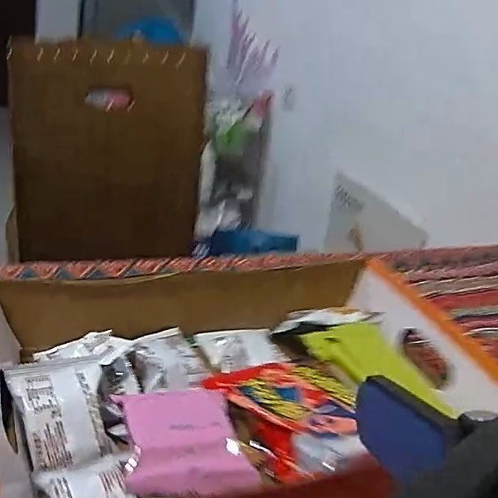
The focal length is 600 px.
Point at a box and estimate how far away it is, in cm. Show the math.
Location: (108, 119)
Edges: (13, 149), (202, 149)
Apparent size = 202 - 13 = 189 px
Physical size ≈ 37.4 cm
Distance = focal length × physical size / apparent size = 600 × 37.4 / 189 = 118.7 cm
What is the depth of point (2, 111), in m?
4.454
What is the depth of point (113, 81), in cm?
114.3
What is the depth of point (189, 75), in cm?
117.6
